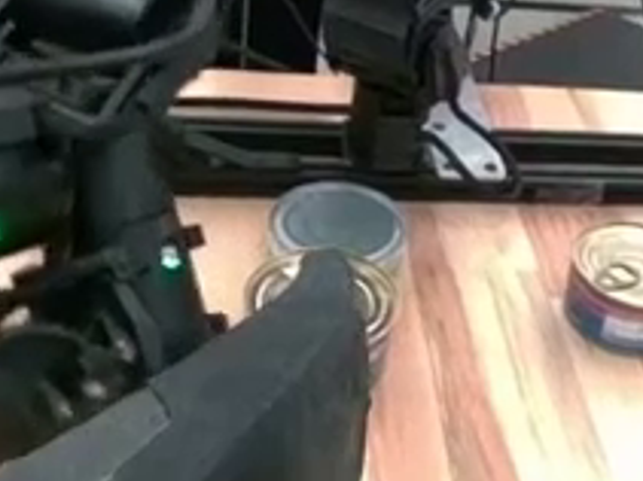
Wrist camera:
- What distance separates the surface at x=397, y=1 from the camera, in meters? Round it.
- Depth: 0.61 meters.
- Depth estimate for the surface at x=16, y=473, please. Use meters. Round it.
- Maybe 0.07 meters.
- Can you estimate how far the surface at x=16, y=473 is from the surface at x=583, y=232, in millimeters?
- ~593 millimeters
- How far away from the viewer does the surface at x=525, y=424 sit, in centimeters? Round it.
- Its depth is about 55 centimeters.
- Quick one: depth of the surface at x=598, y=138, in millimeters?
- Around 772 millimeters.
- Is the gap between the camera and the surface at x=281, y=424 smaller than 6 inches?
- yes
